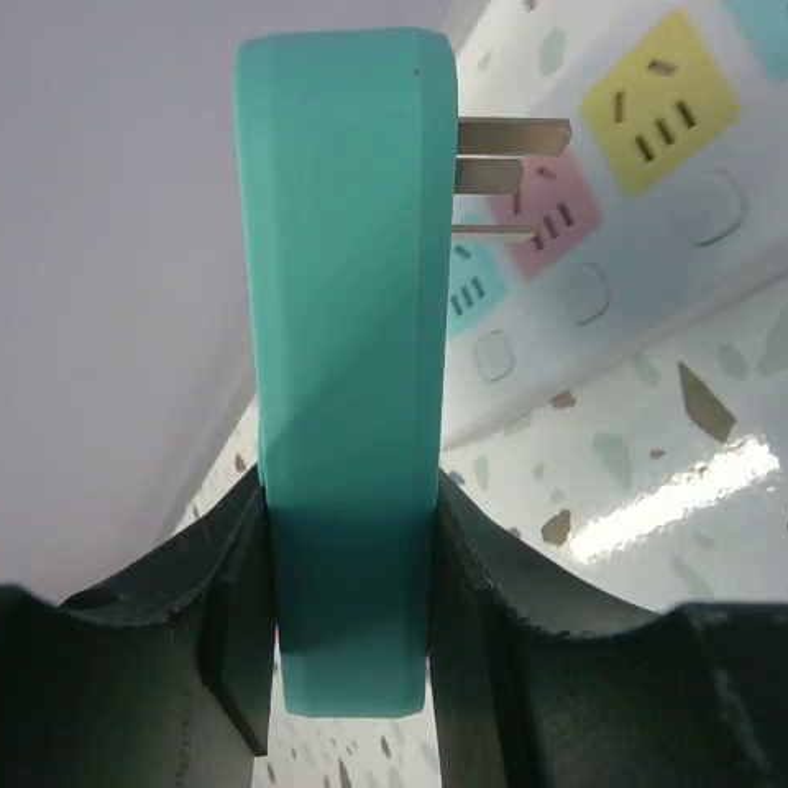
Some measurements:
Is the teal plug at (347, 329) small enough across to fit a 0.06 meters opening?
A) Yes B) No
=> A
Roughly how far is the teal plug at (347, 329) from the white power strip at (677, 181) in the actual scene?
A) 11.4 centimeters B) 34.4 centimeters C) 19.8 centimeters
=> A
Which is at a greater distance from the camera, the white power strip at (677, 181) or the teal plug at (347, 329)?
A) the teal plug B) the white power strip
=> B
